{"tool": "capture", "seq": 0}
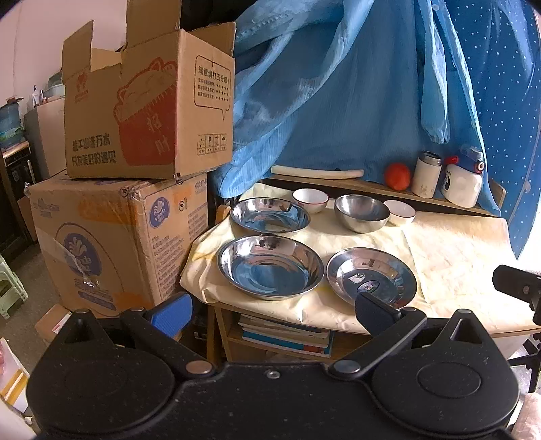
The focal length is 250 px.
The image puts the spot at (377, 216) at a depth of 53.4 centimeters.
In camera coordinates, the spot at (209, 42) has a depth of 36.3 centimeters.
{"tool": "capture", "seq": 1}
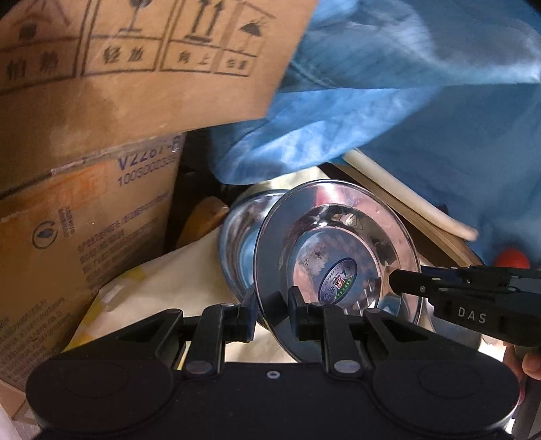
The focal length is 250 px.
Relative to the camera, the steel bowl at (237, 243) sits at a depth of 22.4 centimeters.
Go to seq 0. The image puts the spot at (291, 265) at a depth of 42.3 centimeters.
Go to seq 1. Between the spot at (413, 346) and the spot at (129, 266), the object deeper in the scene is the spot at (129, 266).
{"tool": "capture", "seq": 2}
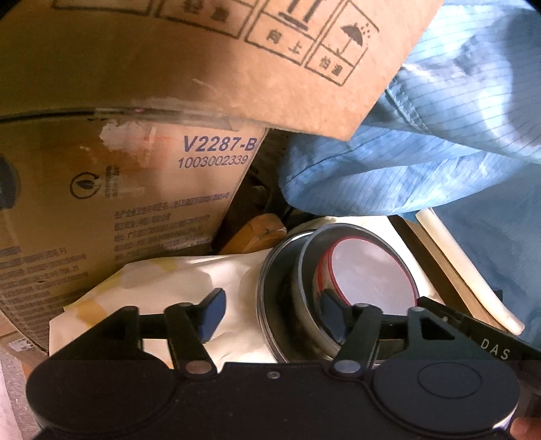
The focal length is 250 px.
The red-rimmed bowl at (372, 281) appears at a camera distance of 17.2 centimeters.
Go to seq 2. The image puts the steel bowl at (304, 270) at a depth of 17.7 centimeters.
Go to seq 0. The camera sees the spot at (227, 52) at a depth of 36.6 centimeters.
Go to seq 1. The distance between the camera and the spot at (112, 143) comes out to 5.9 centimeters.
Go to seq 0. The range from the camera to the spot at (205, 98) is 31.2 centimeters.
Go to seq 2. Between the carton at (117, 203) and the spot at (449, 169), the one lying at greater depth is the spot at (449, 169).
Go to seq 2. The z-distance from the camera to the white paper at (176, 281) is 15.8 centimeters.
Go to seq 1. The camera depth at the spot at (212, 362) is 6.1 centimeters.
